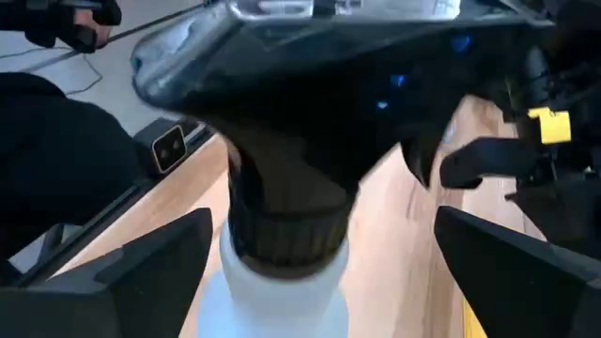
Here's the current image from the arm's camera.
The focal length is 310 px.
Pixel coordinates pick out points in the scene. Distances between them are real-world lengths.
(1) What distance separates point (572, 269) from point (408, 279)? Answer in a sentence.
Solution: They're about 9.5in apart.
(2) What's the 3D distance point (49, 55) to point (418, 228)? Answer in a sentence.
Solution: My estimate is 106.6in.
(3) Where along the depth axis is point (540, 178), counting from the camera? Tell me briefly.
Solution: Estimated at 8.7in.
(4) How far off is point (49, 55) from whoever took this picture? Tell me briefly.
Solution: About 82.5in from the camera.
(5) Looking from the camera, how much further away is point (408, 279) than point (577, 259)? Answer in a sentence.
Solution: My estimate is 8.5in.
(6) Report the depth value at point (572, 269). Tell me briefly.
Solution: About 2.5in from the camera.
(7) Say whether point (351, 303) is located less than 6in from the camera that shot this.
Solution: nope
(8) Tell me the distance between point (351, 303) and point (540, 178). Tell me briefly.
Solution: Straight line: 6.9in.
